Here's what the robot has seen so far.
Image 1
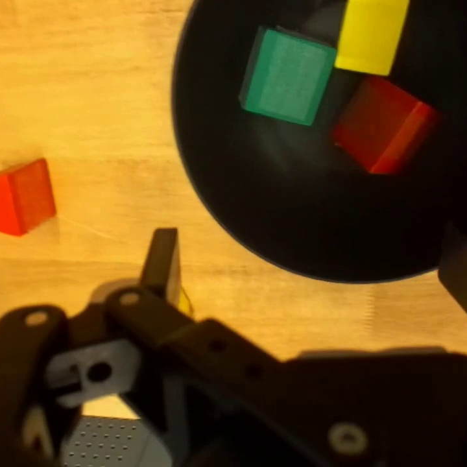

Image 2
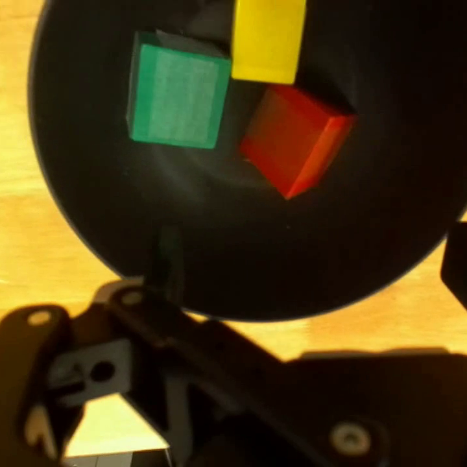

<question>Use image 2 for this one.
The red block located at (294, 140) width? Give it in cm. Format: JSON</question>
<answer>{"estimate_cm": 4.3}</answer>
